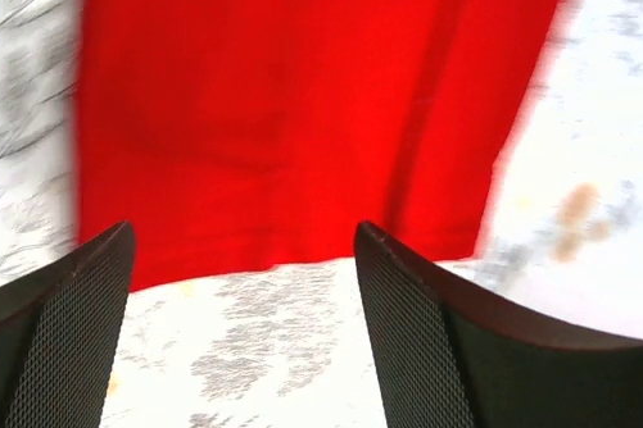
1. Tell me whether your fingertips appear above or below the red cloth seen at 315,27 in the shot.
below
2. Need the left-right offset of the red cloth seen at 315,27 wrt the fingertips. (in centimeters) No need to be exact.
3 to the right
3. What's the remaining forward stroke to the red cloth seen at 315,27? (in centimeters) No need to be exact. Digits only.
10
